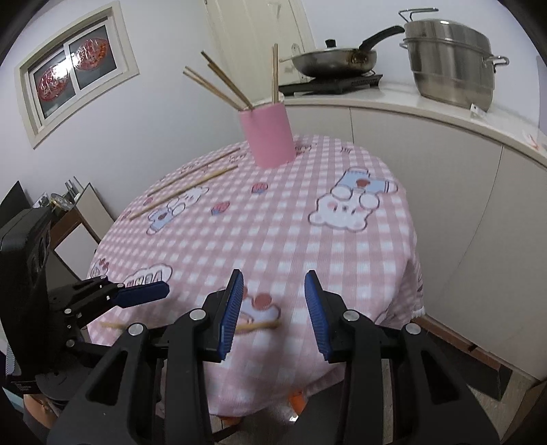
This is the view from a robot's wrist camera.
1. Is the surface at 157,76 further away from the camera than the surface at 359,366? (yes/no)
Yes.
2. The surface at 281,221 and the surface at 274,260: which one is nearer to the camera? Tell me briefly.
The surface at 274,260 is the nearer one.
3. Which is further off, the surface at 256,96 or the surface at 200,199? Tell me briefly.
The surface at 256,96 is more distant.
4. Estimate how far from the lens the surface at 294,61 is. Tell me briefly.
The depth is 59.1 cm.
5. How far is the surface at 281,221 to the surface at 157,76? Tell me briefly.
170.3 cm or so.
